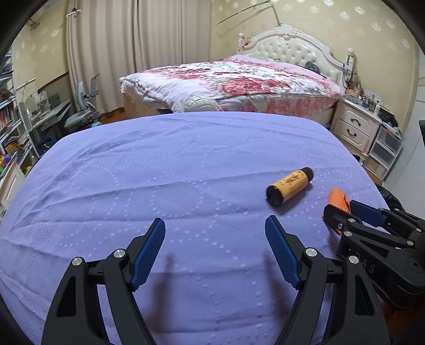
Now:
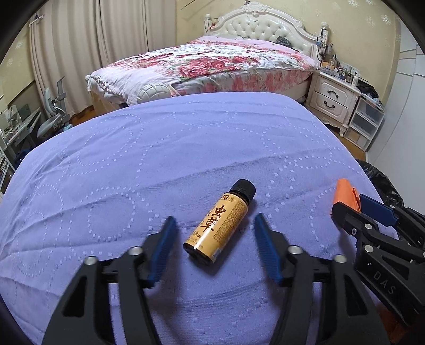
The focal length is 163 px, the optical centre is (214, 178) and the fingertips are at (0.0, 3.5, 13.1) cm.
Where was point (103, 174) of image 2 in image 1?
[166, 164]
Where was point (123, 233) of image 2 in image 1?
[192, 213]
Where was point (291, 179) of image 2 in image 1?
[322, 187]
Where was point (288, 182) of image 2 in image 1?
[319, 188]
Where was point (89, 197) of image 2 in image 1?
[152, 181]
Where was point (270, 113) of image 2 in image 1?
[305, 136]
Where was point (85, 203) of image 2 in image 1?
[148, 185]
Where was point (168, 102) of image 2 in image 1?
[219, 115]
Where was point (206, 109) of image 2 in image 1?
[254, 126]
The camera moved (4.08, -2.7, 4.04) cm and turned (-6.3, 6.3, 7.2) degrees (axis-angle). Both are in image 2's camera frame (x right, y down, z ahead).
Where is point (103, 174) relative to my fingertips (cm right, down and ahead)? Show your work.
Same point in image 1: (166, 164)
Lens distortion: too large to triangulate
Depth ≈ 16.1 cm
Right of the camera ≈ -13.2 cm
Down from the camera ≈ -0.5 cm
Offset = (right, down, depth) - fingertips = (-13.2, -0.5, 16.1) - (0.0, 3.5, 13.1) = (-13.2, -4.0, 3.0) cm
Between the fingers? no
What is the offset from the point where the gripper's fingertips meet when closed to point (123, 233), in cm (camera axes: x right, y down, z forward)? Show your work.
Same point in image 1: (192, 213)
Lens distortion: too large to triangulate
Depth ≈ 11.8 cm
Right of the camera ≈ -7.8 cm
Down from the camera ≈ 4.7 cm
Offset = (right, down, depth) - fingertips = (-7.8, 4.7, 11.8) - (0.0, 3.5, 13.1) = (-7.8, 1.2, -1.3) cm
Between the fingers? no
